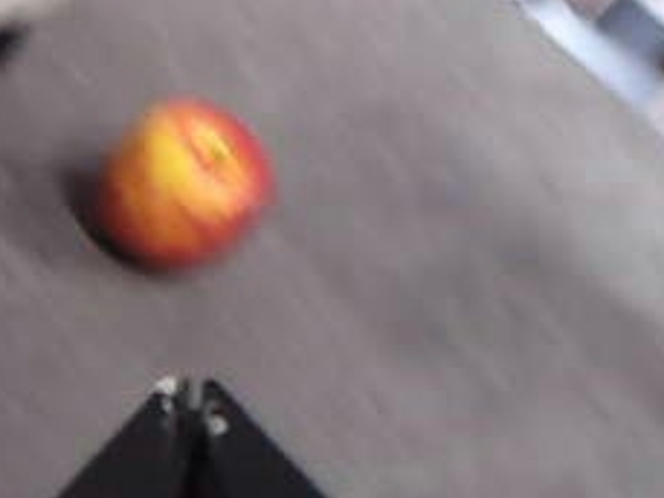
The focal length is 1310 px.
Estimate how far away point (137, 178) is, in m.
0.554
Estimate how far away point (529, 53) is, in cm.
99.5
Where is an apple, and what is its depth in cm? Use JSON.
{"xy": [184, 189], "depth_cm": 54.8}
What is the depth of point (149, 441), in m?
0.115
